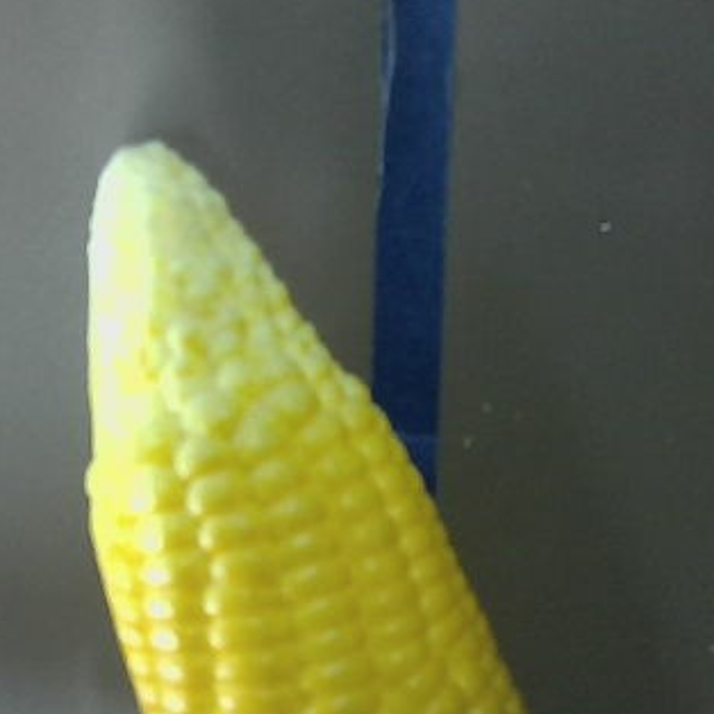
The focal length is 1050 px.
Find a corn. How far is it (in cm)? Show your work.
Position in the image: (326, 692)
Opposite edges: (123, 647), (437, 519)
Size in pixels = sqrt((437 - 123)^2 + (647 - 519)^2) = 339 px
Actual size: about 4.2 cm
Distance from the camera = focal length * actual size / size in pixels = 1050 * 4.2 / 339 = 13.0 cm
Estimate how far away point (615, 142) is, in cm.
15.4
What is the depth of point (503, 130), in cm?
15.3
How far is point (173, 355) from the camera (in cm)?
12.4
